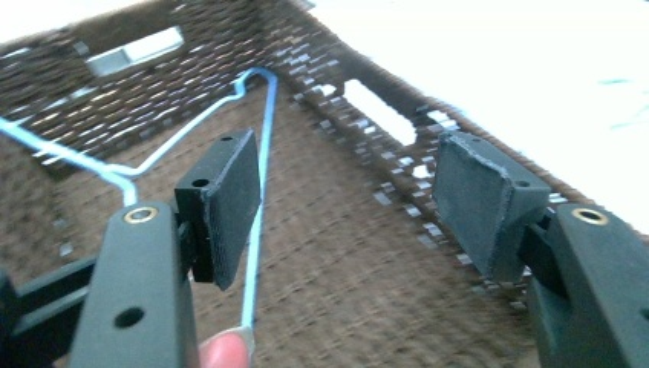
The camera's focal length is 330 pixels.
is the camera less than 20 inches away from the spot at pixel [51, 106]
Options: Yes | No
Yes
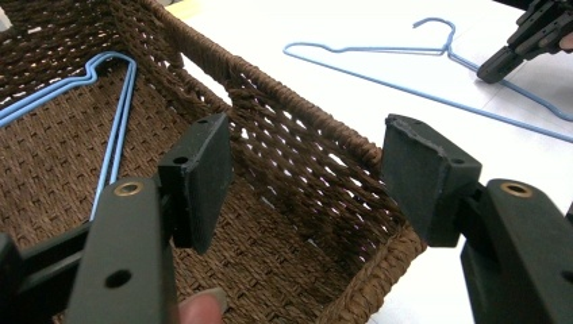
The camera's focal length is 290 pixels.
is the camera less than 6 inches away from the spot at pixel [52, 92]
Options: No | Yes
No
